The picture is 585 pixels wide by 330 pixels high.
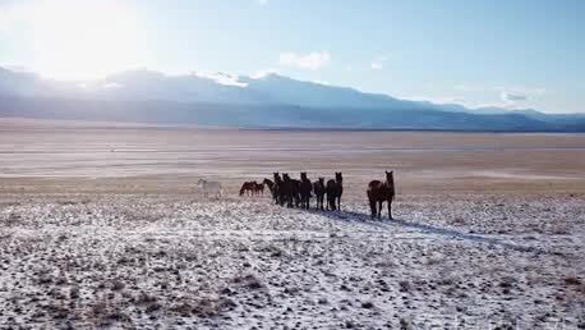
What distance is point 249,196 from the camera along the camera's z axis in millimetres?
28625

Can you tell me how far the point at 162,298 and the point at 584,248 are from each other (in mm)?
11722

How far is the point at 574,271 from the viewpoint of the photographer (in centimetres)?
1287

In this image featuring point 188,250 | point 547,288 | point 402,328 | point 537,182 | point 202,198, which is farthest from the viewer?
point 537,182

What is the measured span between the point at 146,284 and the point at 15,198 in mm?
16619

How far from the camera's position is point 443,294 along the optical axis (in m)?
11.1

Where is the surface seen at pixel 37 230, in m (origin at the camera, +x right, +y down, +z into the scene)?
(-8.22, 2.12, 17.51)

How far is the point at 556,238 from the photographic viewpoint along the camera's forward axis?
16551mm

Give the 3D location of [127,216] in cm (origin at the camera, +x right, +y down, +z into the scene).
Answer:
(-623, 195, 2041)

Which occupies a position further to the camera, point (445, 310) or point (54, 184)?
point (54, 184)

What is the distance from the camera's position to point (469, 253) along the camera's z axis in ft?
47.8

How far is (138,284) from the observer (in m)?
11.8

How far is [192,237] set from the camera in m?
16.7

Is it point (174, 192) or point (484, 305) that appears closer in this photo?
point (484, 305)

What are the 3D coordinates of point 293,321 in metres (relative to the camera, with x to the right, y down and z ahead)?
(0.01, 2.81, 9.67)

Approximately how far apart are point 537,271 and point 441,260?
2.27 metres

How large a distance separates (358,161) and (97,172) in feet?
89.4

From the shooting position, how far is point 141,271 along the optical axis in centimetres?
1284

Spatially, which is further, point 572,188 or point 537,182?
point 537,182

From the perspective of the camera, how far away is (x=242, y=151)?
242ft

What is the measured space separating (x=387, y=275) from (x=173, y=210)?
12.1 metres

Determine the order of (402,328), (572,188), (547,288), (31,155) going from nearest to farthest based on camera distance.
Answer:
(402,328), (547,288), (572,188), (31,155)

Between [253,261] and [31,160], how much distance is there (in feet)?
153
